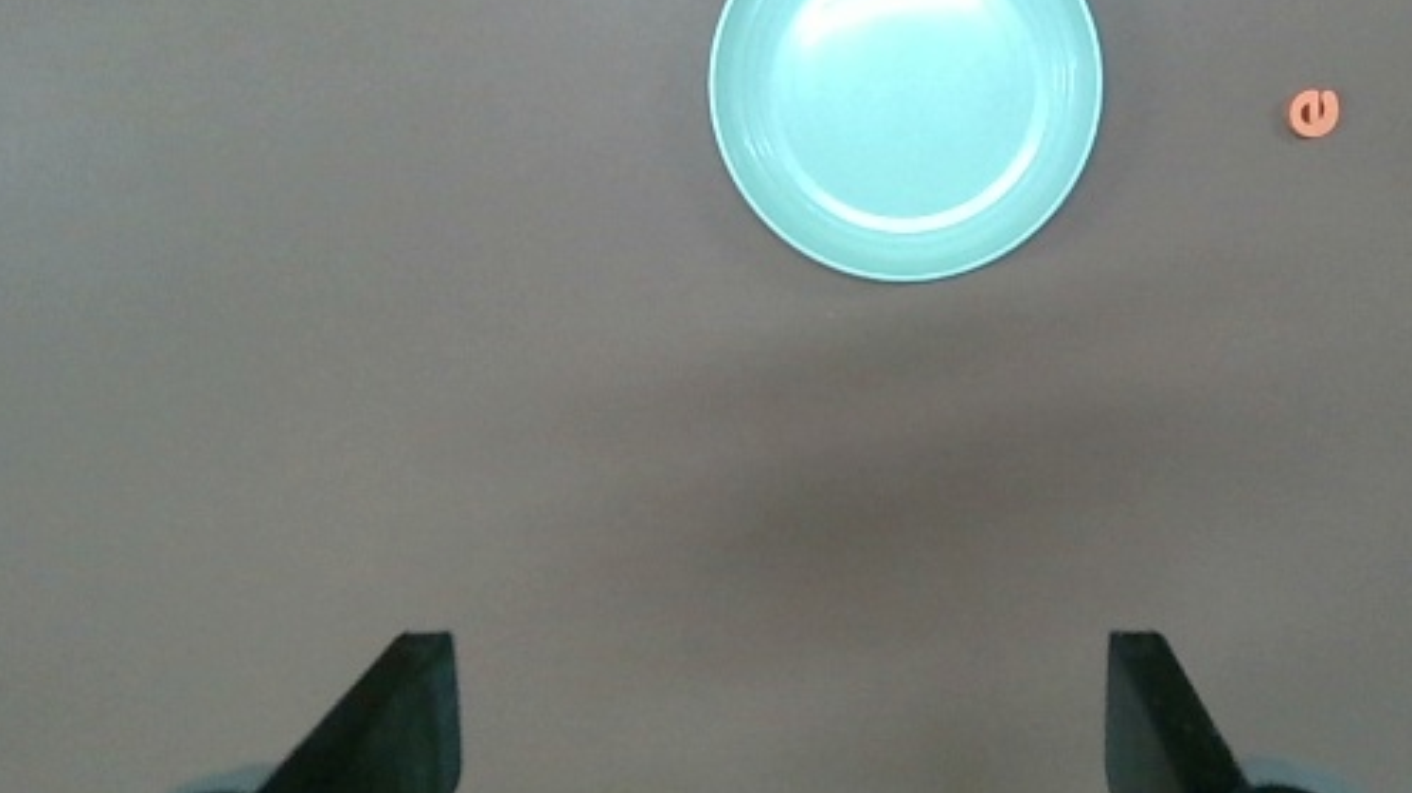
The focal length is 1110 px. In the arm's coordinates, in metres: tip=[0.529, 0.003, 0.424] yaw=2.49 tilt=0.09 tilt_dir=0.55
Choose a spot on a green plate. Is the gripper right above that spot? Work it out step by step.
Green plate: pixel (907, 44)
Spot straight below the gripper: (861, 222)
Gap right in the image: about 0.024 m
Gap up in the image: about 0.092 m
Image right, in the arm's axes = (cos(yaw), sin(yaw)) = (cos(2.49), sin(2.49)) = (-0.795, 0.606)
Image up, in the arm's axes = (-sin(yaw), cos(yaw)) = (-0.606, -0.795)
Move = gap right * image right + gap up * image up = 0.024 * (-0.795, 0.606) + 0.092 * (-0.606, -0.795) = (-0.075, -0.059) m
New position = tip + move = (0.529, 0.003) + (-0.075, -0.059) = (0.454, -0.056) m
Length of the move = sqrt((-0.075)^2 + (-0.059)^2) = 0.095 m
Lined up (within 0.02 m)? 0.095 >= 0.02, so no
